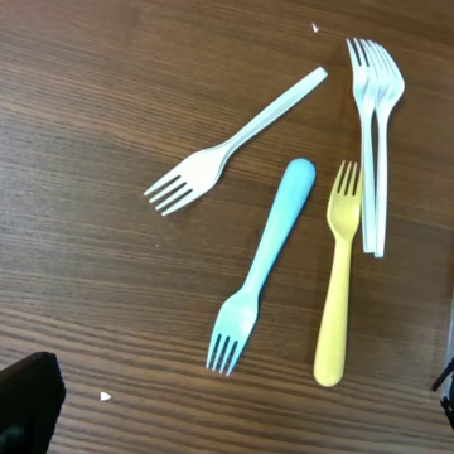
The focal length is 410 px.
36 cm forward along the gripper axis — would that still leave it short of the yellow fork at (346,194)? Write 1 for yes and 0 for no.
0
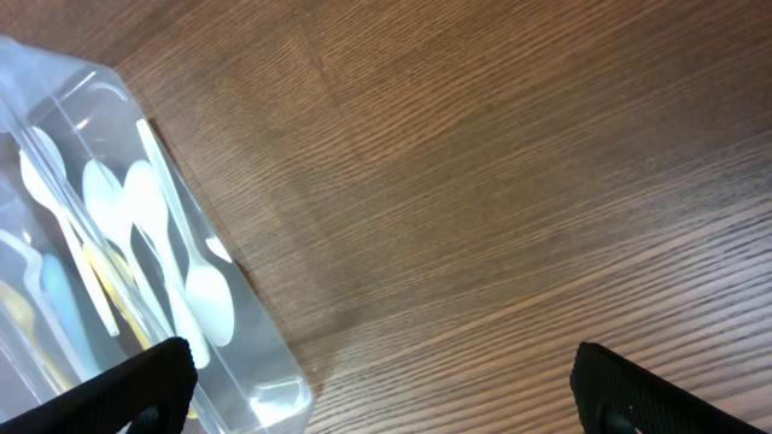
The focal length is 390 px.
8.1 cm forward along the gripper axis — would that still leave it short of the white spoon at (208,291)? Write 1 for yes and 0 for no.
1
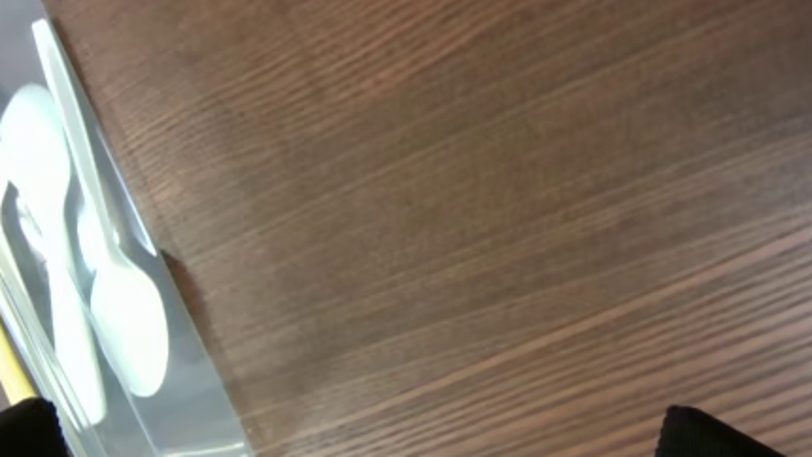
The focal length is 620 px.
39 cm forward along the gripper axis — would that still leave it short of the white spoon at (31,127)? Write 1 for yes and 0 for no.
0
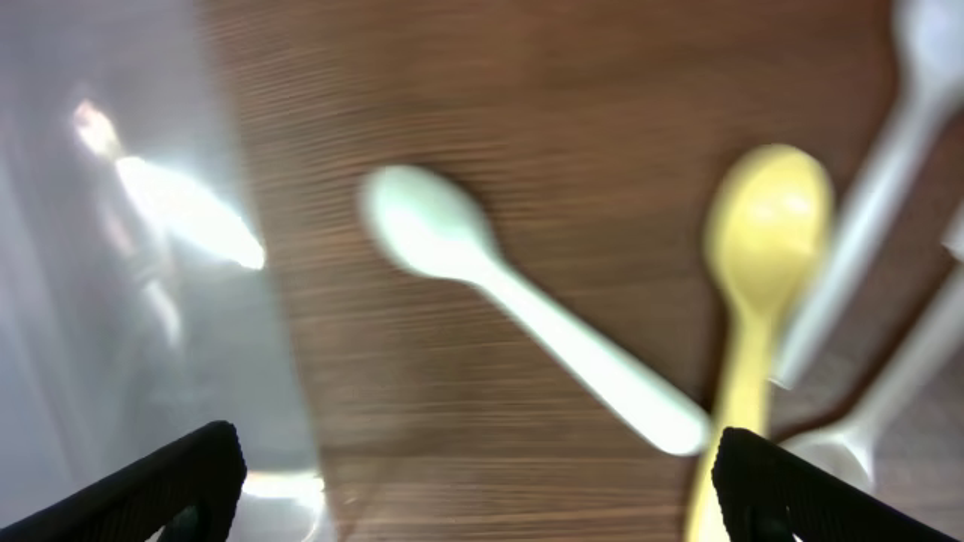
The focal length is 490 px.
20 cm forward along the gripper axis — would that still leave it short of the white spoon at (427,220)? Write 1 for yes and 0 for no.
0
